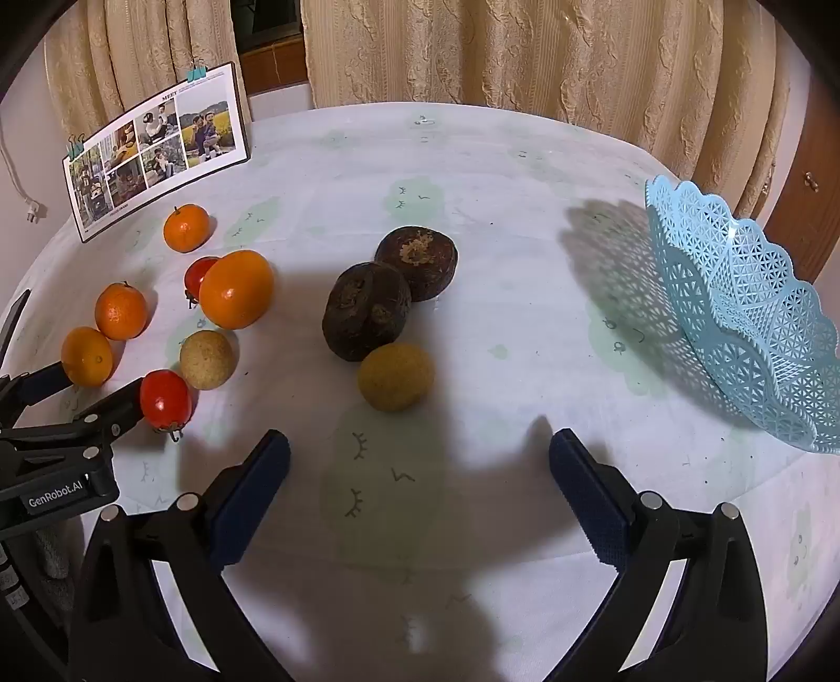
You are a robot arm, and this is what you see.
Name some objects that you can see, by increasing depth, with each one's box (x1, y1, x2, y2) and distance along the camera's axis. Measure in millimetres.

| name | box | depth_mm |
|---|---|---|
| yellow round fruit | [357, 343, 435, 412] | 111 |
| yellow round fruit | [180, 330, 236, 390] | 115 |
| dark brown chestnut | [322, 262, 411, 361] | 119 |
| orange fruit | [199, 250, 274, 330] | 131 |
| dark brown chestnut | [375, 226, 458, 303] | 145 |
| red cherry tomato | [184, 257, 219, 307] | 145 |
| orange fruit | [163, 204, 210, 253] | 181 |

